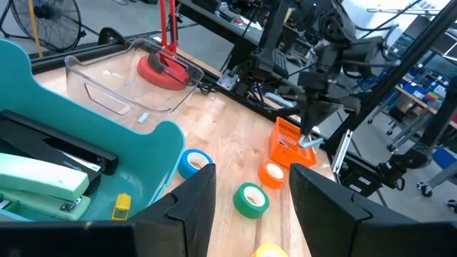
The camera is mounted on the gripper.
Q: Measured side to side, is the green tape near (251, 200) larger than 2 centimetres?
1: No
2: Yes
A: 2
